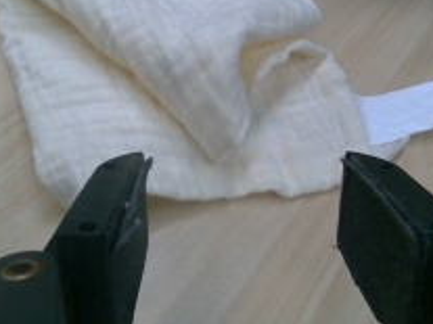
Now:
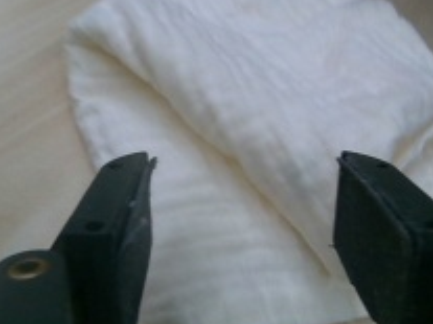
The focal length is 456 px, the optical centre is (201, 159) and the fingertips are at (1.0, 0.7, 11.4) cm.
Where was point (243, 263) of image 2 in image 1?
[130, 143]
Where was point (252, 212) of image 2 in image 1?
[143, 109]
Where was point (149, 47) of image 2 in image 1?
out of view
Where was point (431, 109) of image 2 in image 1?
[289, 22]
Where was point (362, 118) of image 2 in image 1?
[222, 20]
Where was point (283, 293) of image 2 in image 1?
[167, 170]
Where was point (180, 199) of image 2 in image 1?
[81, 98]
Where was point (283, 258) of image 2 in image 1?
[170, 145]
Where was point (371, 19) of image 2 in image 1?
out of view
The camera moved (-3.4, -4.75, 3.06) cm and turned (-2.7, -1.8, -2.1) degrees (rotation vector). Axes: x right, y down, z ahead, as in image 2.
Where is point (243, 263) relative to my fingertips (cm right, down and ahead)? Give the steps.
Same point in image 1: (130, 143)
Lens distortion: small
Without the rotation = (130, 143) rotated by (2.7, 1.8, 2.1) degrees = (145, 119)
Disparity in y = 119 - 263 = -144 px
Pixels from centre = 119 - 159 = -40 px
Depth = (focal length · move down - pixels from centre · move ahead) / disparity = (456 · (-4.75) - (-40) · 3.06) / (-144) = (-2166 - (-122.4)) / (-144) = -2043.6 / (-144) = 14.2 cm
Right of the camera = (x - centre x) · depth / focal length = (243 - 201) · 14.2 / 456 = 1.3 cm
Down from the camera = (y - centre y) · depth / focal length = (263 - 159) · 14.2 / 456 = 3.2 cm
From the fingertips = (right, down, depth) - fingertips = (1.3, 3.2, 14.2) - (1.0, 0.7, 11.4) = (0.3, 2.5, 2.8) cm
Between the fingers? no
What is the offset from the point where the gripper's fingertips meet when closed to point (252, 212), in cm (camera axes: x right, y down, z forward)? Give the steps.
Same point in image 1: (143, 109)
Lens distortion: small
Without the rotation = (143, 109) rotated by (2.7, 1.8, 2.1) degrees = (159, 85)
Disparity in y = 85 - 212 = -127 px
Pixels from centre = 85 - 159 = -74 px
Depth = (focal length · move down - pixels from centre · move ahead) / disparity = (456 · (-4.75) - (-74) · 3.06) / (-127) = (-2166 - (-226.44)) / (-127) = -1939.56 / (-127) = 15.3 cm
Right of the camera = (x - centre x) · depth / focal length = (252 - 201) · 15.3 / 456 = 1.7 cm
Down from the camera = (y - centre y) · depth / focal length = (212 - 159) · 15.3 / 456 = 1.8 cm
From the fingertips = (right, down, depth) - fingertips = (1.7, 1.8, 15.3) - (1.0, 0.7, 11.4) = (0.7, 1.1, 3.9) cm
Between the fingers? no
